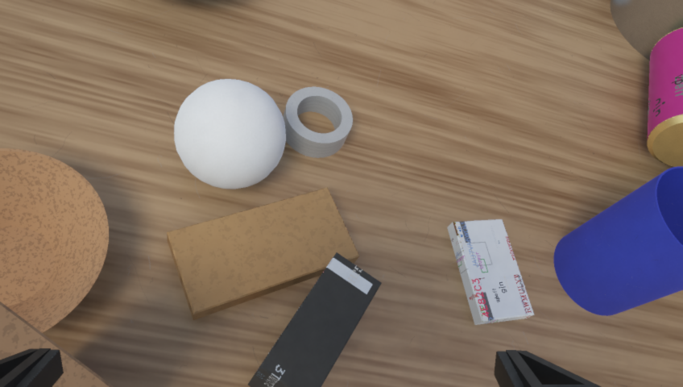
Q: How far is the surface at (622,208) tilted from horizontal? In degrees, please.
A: Approximately 89°.
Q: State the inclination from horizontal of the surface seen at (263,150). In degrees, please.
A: Approximately 57°.
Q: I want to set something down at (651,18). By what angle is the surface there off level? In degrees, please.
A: Approximately 88°.
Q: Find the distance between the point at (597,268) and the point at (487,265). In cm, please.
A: Approximately 6.9 cm.
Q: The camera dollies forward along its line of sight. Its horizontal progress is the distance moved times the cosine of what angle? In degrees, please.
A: Approximately 58°.
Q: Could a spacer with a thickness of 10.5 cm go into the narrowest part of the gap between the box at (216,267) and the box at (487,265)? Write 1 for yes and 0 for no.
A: 0
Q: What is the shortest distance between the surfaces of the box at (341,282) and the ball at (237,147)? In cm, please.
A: Approximately 6.7 cm.
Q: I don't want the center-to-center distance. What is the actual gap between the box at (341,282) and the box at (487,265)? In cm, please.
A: Approximately 8.0 cm.
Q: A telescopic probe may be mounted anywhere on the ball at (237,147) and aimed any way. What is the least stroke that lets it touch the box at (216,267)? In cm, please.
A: Approximately 1.3 cm.
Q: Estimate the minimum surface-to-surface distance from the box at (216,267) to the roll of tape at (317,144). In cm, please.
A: Approximately 3.1 cm.
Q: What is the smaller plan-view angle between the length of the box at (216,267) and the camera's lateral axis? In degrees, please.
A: Approximately 25°.
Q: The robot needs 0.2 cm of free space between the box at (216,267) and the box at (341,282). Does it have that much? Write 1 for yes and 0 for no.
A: 1
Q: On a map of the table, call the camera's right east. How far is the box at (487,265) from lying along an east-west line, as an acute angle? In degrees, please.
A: Approximately 80°.
